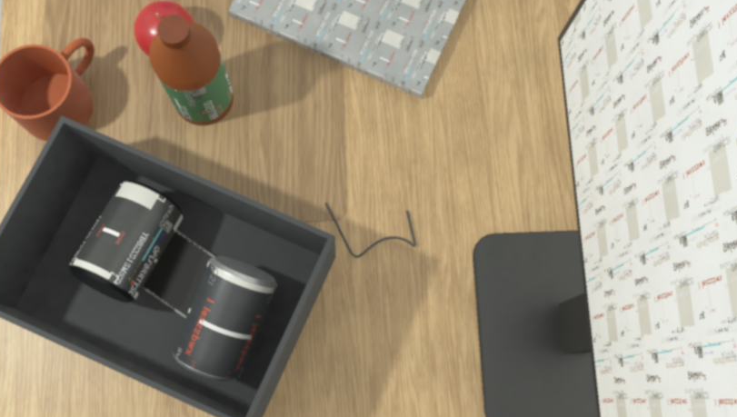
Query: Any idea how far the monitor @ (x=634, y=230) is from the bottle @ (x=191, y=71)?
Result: Approx. 44.7 centimeters.
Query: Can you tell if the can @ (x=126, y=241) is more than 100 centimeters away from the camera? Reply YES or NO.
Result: NO.
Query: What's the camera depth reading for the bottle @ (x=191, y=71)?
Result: Approx. 79.1 centimeters.
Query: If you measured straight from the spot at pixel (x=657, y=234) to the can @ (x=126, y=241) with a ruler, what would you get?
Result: Approx. 50.1 centimeters.
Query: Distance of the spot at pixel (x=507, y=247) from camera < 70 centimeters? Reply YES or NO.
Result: NO.
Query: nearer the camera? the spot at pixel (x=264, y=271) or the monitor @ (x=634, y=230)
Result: The monitor @ (x=634, y=230).
